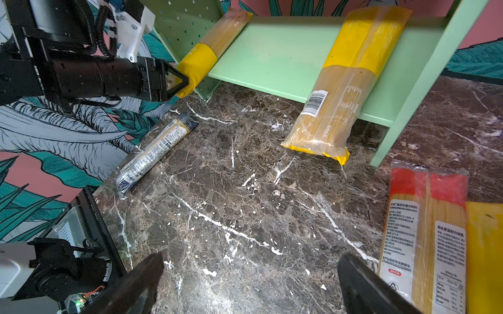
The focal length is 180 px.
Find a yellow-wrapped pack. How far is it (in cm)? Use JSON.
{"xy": [198, 62], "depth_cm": 39.8}
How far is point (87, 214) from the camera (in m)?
0.53
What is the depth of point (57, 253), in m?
0.32
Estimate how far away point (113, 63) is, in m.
0.27
